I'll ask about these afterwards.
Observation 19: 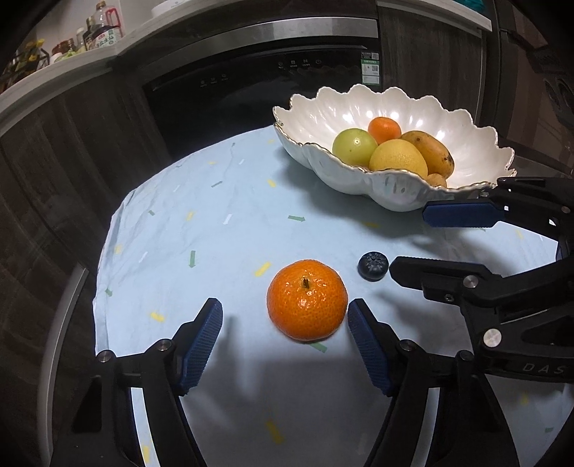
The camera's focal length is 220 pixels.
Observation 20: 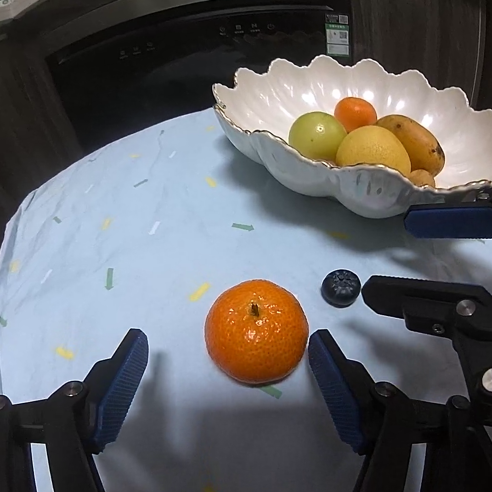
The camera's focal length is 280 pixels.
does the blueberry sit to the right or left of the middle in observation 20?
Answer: right
